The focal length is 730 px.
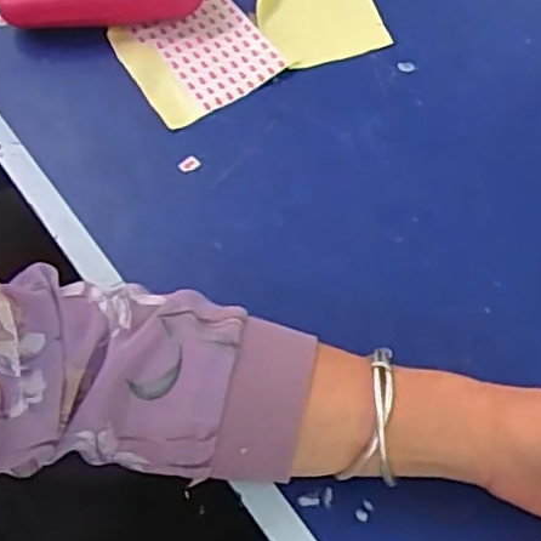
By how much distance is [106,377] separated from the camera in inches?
13.94

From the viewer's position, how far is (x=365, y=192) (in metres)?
0.473

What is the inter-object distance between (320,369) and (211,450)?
66 mm

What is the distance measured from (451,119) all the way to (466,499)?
0.858 ft

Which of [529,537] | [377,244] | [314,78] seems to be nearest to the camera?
[529,537]

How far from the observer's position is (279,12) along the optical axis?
54.9cm

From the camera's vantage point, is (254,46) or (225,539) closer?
(225,539)

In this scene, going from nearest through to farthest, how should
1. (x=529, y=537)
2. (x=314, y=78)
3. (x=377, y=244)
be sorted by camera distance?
(x=529, y=537)
(x=377, y=244)
(x=314, y=78)

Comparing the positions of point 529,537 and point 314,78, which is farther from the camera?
point 314,78

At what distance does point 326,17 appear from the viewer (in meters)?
0.542

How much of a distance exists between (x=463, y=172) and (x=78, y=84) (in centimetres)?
28.4

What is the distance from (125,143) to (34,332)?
19.4cm

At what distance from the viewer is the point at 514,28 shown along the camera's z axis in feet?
1.779

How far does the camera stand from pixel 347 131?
497 mm

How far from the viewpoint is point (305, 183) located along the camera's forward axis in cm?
48.0

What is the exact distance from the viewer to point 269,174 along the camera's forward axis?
48.4 cm

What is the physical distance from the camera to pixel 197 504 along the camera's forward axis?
471 mm

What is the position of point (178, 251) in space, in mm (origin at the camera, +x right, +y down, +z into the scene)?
(-59, -12, 472)

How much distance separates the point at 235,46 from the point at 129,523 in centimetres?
34.1

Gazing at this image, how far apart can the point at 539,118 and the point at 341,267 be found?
183mm

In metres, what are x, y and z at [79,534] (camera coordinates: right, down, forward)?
(-0.123, 0.170, 0.479)

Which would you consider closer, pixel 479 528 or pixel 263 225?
pixel 479 528

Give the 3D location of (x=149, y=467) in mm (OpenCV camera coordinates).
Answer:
(-61, 100, 374)
